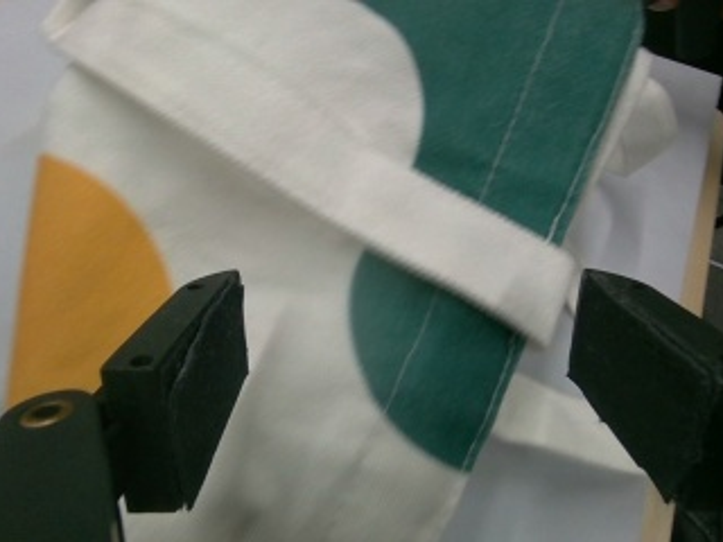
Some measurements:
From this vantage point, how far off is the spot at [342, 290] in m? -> The camera sees the spot at [342, 290] at a depth of 0.144 m.
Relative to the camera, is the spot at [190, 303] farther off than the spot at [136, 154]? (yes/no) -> No
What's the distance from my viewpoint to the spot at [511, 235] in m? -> The depth of the spot at [511, 235] is 0.138 m.
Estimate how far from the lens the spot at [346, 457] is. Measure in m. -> The z-distance from the camera to the spot at [346, 457] is 0.135 m.
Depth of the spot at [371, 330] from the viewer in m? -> From the viewpoint of this photo, the spot at [371, 330] is 0.139 m away.
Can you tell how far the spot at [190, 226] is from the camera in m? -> The distance between the lens and the spot at [190, 226] is 0.154 m.
